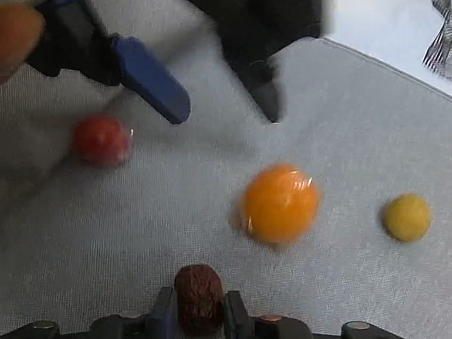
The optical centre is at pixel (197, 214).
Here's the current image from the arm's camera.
(1) Along the camera axes (x right, y up, z forward), how far is the wrinkled red date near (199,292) from the camera in each direction? Give signed values in mm.
Solution: [0, -33, 145]
